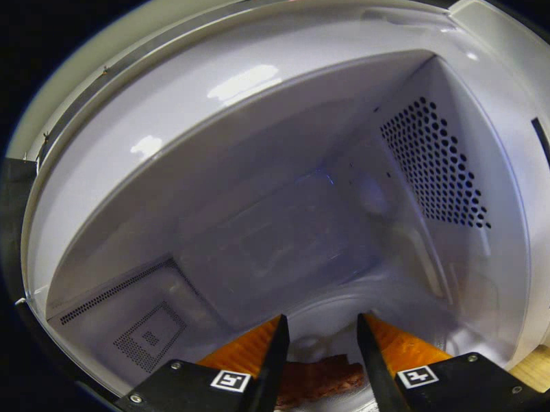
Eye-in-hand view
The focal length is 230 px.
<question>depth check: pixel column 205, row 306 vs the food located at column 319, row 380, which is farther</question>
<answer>Pixel column 205, row 306 is further.</answer>
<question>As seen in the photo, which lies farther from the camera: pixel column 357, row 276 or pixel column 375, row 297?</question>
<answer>Pixel column 357, row 276 lies farther out.</answer>
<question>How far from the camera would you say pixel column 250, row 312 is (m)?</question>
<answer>Around 0.283m.</answer>
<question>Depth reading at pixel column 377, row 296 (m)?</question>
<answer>Roughly 0.201m.</answer>
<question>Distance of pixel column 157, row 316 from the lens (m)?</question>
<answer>0.217m.</answer>
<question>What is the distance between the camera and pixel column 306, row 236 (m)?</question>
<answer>0.247m or so.</answer>
